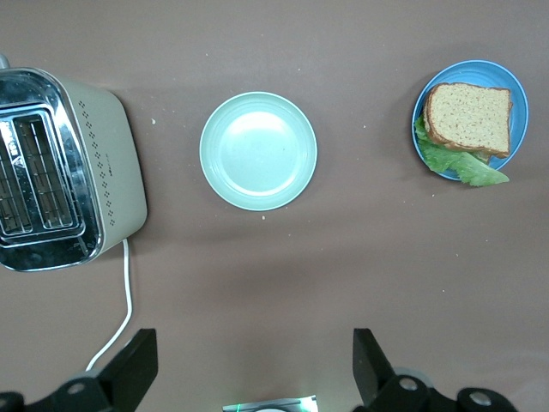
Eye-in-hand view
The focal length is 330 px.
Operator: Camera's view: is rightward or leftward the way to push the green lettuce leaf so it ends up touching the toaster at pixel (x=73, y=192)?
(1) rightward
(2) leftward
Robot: 2
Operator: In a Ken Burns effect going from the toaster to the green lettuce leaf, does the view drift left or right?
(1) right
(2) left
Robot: 1
